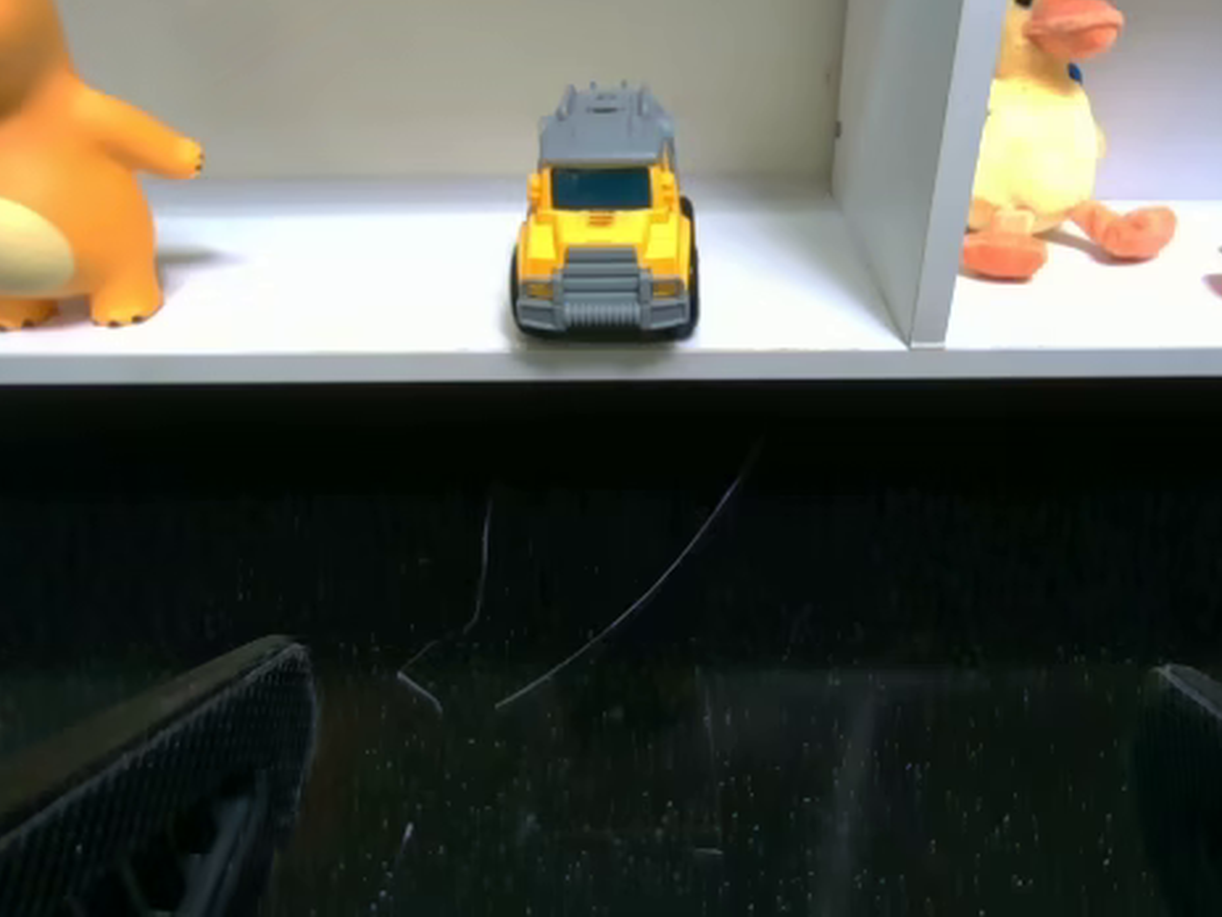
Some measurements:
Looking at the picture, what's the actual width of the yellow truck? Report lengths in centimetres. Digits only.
5.4
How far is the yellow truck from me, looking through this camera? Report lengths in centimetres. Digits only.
28.0
